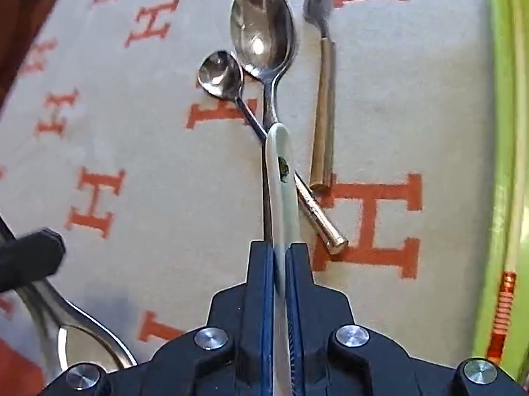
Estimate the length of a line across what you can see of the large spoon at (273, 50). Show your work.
True size ≈ 3.3 cm
Endpoints: (238, 60), (295, 45)
Size in the image = √((295 − 238)² + (60 − 45)²) = 59 px
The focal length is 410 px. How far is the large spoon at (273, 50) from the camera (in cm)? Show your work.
Distance from the camera = focal length × true size ÷ size in the image = 410 × 3.3 ÷ 59 = 22.9 cm
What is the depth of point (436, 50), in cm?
19.2
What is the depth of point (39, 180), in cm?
28.9
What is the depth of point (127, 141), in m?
0.259
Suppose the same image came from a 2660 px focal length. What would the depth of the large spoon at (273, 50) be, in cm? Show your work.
Distance from the camera = focal length × true size ÷ size in the image = 2660 × 3.3 ÷ 59 = 148.8 cm
